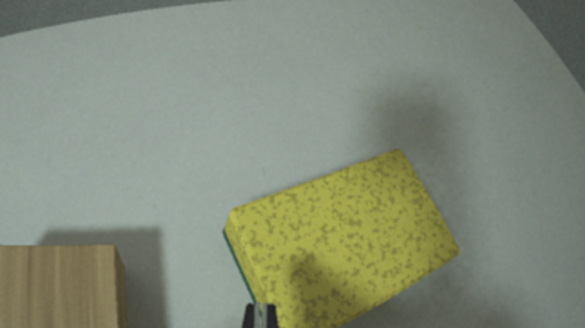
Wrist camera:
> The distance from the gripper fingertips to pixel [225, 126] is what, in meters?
0.130
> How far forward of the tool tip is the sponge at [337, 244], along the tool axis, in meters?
0.061
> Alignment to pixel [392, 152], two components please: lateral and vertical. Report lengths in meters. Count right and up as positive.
(+0.066, +0.014)
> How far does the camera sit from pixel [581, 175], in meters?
0.275
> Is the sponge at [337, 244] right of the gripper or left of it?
right
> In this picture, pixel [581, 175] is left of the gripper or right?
right
